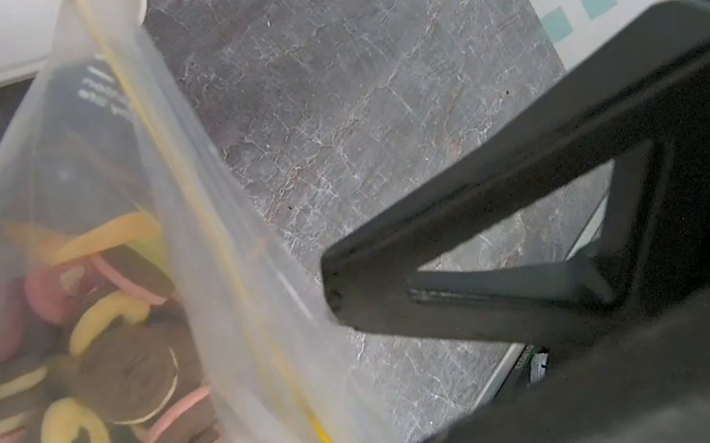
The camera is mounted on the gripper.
Which is more close to camera, the spot at pixel [264, 101] or the spot at pixel [566, 50]?
Answer: The spot at pixel [264, 101].
Range to the spot at pixel [520, 180]?
Answer: 8.7 centimetres.
Camera-to-spot at pixel [506, 147] range?
Answer: 8.9 centimetres.
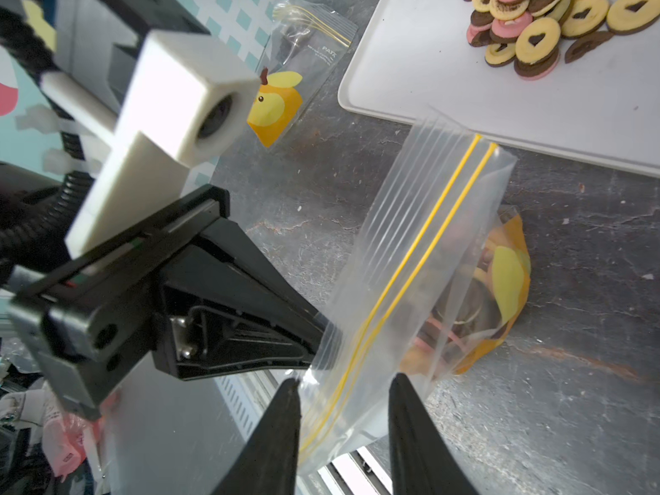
Which is more close to camera, the spot at pixel [647, 425] or the spot at pixel [563, 103]?
Answer: The spot at pixel [647, 425].
Range to the spot at pixel [466, 62]?
Answer: 27.8 centimetres.
Camera-to-spot at pixel [479, 485] range?
Answer: 20.4 centimetres.
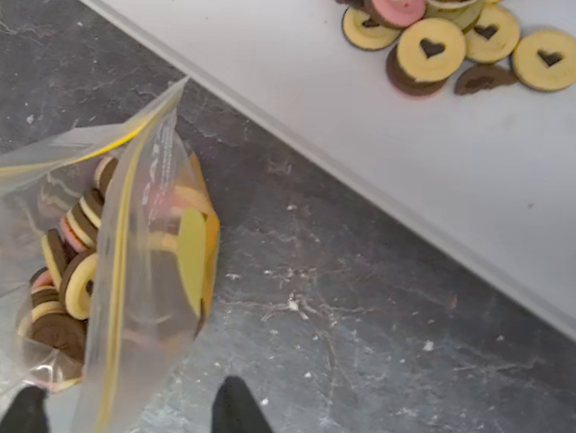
Range to the spot at pixel [270, 77]?
Answer: 30.5 centimetres.
Camera-to-spot at pixel [374, 126] range?
Answer: 30.5 centimetres.
